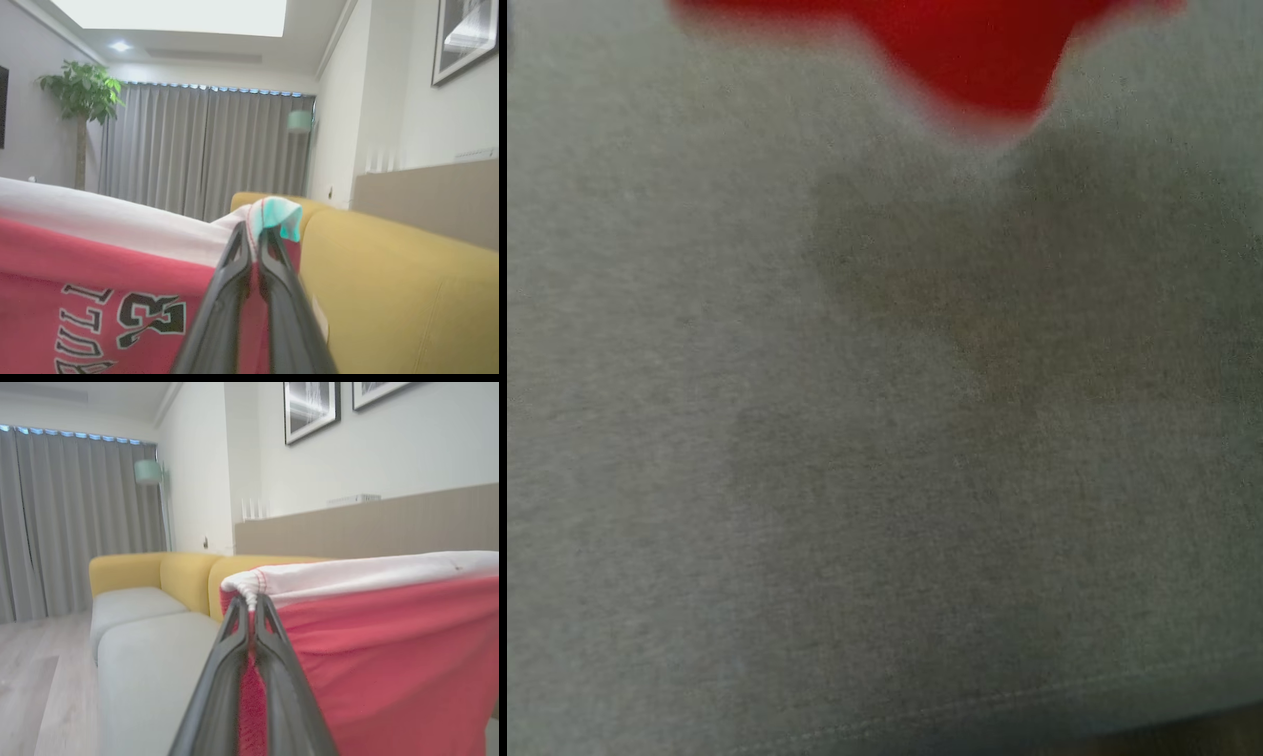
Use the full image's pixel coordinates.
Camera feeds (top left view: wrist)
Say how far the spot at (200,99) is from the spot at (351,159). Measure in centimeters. About 271.6 cm.
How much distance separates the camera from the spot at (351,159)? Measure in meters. About 1.773 m.
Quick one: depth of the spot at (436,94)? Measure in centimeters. About 135.7 cm.
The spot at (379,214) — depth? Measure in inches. About 49.7 in.
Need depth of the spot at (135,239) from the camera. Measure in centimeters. About 13.3 cm.
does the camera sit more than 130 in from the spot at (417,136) Nope.
